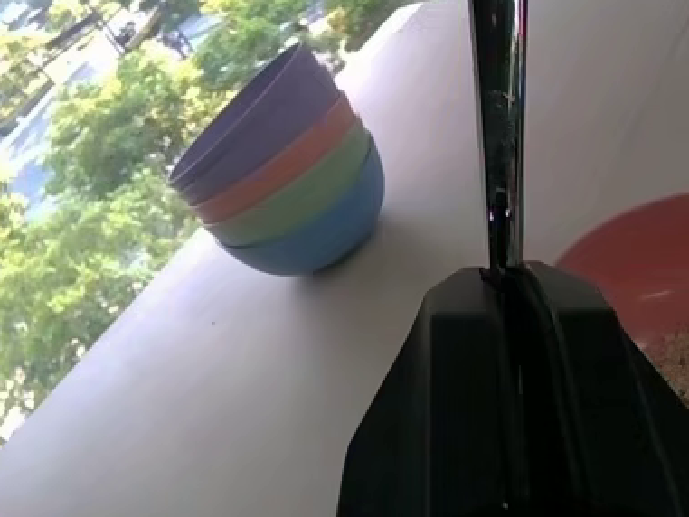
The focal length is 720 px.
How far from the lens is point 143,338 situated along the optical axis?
521 mm

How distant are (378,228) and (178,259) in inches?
7.73

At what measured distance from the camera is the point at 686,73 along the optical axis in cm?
40.9

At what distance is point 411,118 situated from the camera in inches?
21.87

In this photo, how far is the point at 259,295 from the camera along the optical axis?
47.9cm

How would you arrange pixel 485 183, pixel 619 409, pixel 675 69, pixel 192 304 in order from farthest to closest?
pixel 192 304, pixel 675 69, pixel 485 183, pixel 619 409

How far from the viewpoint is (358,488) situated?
0.06 m

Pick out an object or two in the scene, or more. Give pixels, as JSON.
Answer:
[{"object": "spoon", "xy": [492, 73]}]

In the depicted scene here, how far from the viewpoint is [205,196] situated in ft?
1.51

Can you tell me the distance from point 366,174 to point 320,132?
1.82 inches

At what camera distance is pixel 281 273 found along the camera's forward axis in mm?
479

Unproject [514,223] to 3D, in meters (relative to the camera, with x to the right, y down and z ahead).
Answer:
(0.023, -0.005, 0.094)

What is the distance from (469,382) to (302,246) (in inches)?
15.62

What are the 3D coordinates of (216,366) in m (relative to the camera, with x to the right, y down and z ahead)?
(-0.078, 0.066, 0.451)

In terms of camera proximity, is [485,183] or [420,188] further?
[420,188]

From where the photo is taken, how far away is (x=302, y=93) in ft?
1.41

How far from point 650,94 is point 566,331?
1.297 feet
